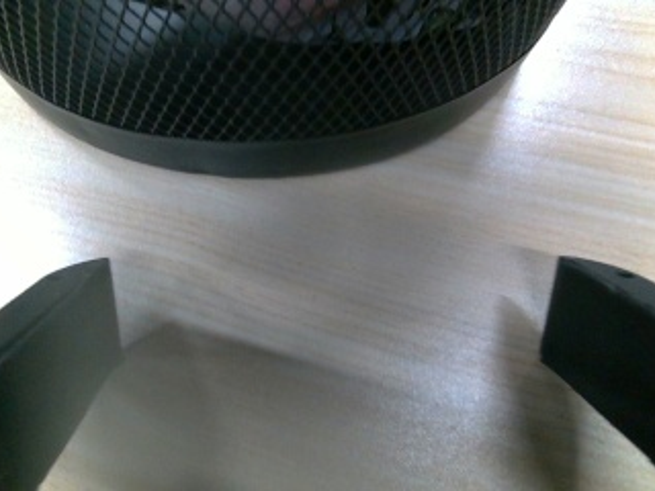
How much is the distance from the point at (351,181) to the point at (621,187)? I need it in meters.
Around 0.075 meters.

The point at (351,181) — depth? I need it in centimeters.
Around 12.7 centimeters.

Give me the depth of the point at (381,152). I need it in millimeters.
Around 125 millimeters.

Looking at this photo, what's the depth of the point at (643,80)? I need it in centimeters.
Around 15.0 centimeters.

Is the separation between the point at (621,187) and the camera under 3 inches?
No.

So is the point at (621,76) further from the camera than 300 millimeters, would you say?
No.

